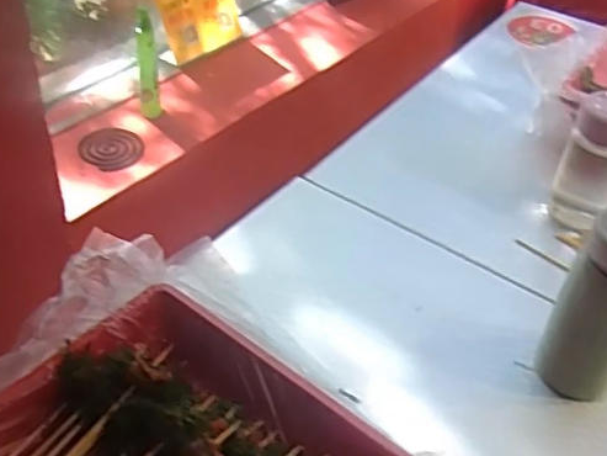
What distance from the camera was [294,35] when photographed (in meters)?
1.527

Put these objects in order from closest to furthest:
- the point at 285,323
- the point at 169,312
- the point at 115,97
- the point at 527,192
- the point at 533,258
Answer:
the point at 169,312
the point at 285,323
the point at 533,258
the point at 527,192
the point at 115,97

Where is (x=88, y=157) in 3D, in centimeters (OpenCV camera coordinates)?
(-36.1, -11.9, 118.9)

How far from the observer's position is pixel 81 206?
1.096 meters

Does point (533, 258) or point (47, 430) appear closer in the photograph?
point (47, 430)

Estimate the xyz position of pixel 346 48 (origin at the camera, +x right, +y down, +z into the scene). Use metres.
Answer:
(0.089, -0.375, 1.493)

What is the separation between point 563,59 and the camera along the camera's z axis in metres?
0.822

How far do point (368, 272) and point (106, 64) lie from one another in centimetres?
84.7

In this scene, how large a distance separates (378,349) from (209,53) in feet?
3.222

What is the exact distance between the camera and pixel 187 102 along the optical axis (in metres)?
1.310

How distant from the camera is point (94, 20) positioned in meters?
2.687

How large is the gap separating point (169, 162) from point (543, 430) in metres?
0.798

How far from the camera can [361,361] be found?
0.617m

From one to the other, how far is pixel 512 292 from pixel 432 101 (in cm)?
33.0

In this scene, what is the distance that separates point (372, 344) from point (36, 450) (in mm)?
285

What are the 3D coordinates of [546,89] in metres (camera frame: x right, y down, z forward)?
(0.281, -0.161, 0.841)

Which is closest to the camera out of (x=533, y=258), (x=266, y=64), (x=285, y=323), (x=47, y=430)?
(x=47, y=430)

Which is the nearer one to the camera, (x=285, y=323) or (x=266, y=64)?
(x=285, y=323)

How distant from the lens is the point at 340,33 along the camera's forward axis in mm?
1547

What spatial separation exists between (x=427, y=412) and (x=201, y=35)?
3.363 feet

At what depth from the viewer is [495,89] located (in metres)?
0.941

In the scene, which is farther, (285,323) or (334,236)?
(334,236)

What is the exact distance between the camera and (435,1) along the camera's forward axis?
172.3 centimetres
